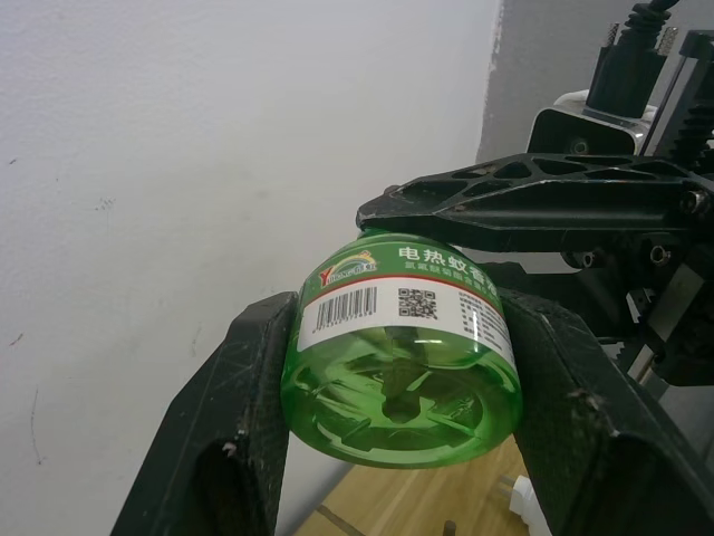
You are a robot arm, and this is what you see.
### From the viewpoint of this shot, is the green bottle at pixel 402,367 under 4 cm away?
No

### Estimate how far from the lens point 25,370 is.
17.0 cm

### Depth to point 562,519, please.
6.5 cm

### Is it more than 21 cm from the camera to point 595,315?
No

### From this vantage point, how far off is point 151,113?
19.7 cm

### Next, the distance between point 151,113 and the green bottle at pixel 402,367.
18.3 cm

